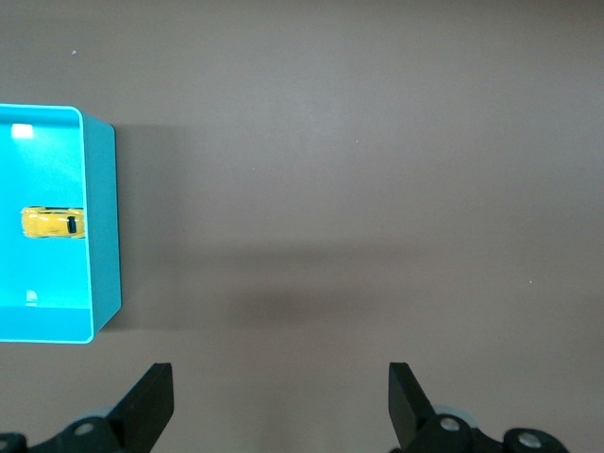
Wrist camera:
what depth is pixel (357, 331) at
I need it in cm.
62.0
